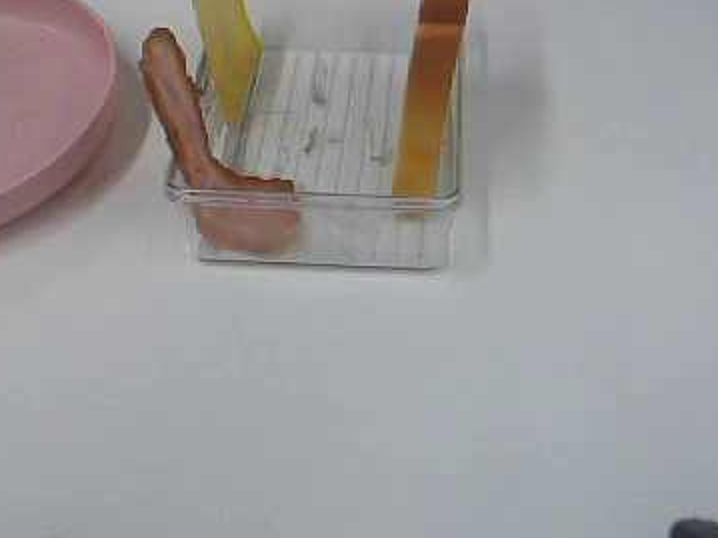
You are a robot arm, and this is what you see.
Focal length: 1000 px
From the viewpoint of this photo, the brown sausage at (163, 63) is 438mm away.
